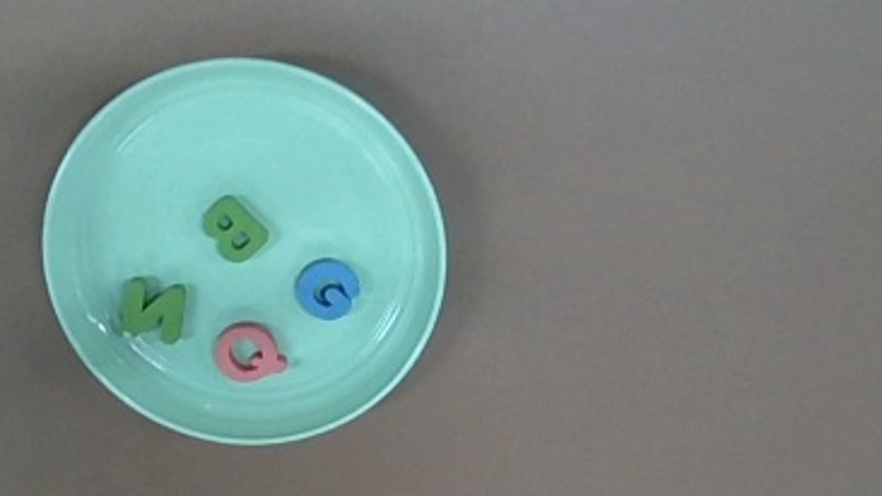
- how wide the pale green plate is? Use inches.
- 7.7 inches.
